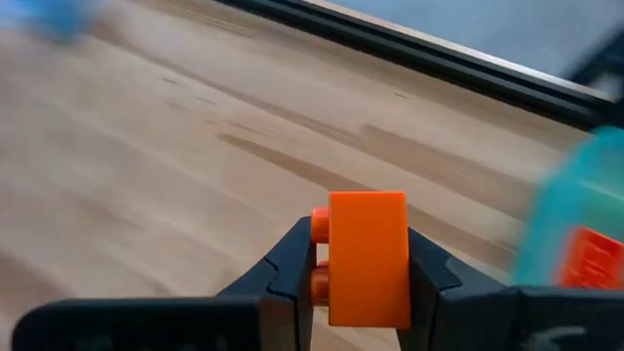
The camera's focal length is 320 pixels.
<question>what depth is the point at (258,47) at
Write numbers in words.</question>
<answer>thirty-three centimetres</answer>
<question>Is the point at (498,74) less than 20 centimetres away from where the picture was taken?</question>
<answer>no</answer>
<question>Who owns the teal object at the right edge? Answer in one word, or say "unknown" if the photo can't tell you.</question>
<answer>Unknown</answer>
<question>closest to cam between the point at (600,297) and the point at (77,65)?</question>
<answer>the point at (600,297)</answer>
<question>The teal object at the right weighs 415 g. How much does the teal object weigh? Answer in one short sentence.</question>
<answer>The teal object weighs 415 g.</answer>
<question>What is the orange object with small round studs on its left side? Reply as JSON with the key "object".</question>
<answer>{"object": "toy brick"}</answer>
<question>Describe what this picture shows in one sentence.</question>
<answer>A black gripper holds an orange toy brick above a wooden surface, with a blurry teal container holding a red piece at the right.</answer>
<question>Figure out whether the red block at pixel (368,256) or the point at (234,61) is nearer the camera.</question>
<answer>the red block at pixel (368,256)</answer>
